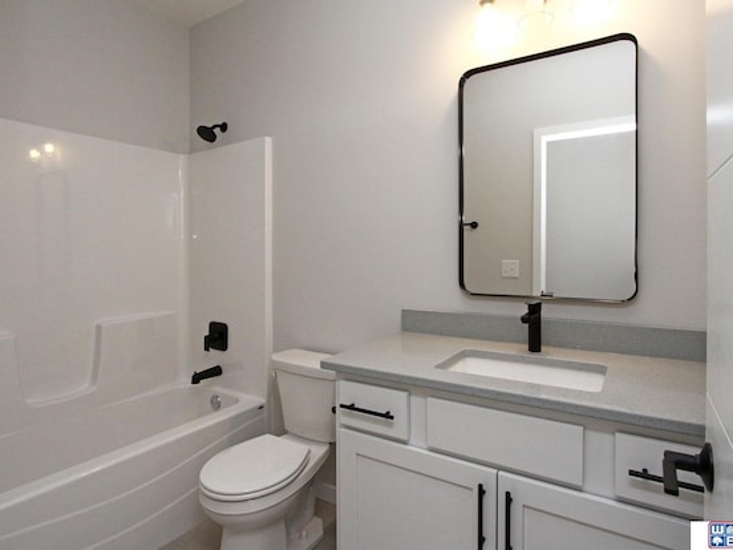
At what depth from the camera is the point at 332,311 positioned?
2.06 metres

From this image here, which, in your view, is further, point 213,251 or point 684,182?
point 213,251

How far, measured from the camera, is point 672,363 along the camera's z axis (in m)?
1.24

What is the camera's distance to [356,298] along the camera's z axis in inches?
77.9

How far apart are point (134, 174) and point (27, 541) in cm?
180

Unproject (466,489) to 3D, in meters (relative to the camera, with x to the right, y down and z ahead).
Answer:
(0.28, 0.60, 1.12)

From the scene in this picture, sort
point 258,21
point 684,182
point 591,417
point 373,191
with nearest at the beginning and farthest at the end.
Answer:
1. point 591,417
2. point 684,182
3. point 373,191
4. point 258,21

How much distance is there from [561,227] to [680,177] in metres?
0.38

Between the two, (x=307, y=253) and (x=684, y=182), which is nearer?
(x=684, y=182)

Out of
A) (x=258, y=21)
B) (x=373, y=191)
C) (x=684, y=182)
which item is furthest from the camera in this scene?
(x=258, y=21)

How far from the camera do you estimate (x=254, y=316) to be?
2295 millimetres

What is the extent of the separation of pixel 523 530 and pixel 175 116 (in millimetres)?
2833

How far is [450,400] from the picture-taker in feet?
3.76

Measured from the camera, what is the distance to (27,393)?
6.44ft

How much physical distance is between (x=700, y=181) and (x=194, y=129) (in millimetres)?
2696

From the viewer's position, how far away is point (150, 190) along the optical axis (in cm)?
246

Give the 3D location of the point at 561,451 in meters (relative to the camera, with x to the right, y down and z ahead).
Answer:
(0.48, 0.43, 0.98)

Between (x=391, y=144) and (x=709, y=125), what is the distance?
1.36 meters

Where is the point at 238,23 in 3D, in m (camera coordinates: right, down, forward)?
(-0.76, -1.49, 2.40)

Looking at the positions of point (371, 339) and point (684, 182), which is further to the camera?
point (371, 339)

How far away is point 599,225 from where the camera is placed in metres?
1.40

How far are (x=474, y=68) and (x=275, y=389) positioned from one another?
73.2 inches

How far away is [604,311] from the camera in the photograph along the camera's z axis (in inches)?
55.6
